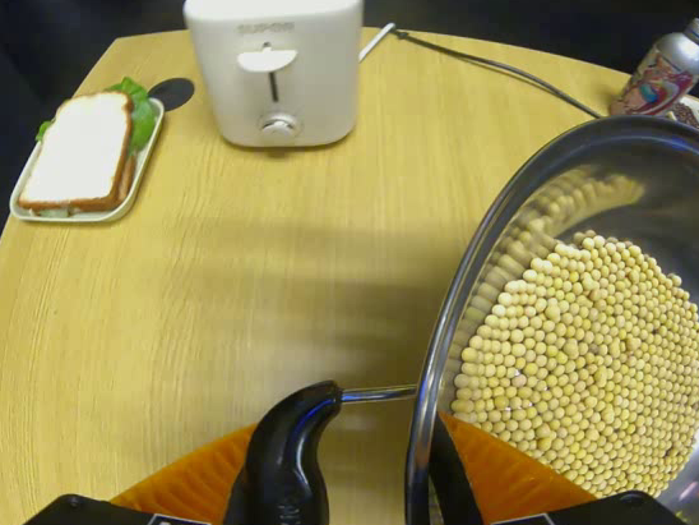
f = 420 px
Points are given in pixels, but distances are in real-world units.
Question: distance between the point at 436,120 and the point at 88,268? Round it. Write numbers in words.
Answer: Thirty-four centimetres.

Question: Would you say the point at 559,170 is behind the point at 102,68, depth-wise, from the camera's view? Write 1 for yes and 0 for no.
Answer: 0

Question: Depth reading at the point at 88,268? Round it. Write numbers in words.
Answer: Twenty-eight centimetres.

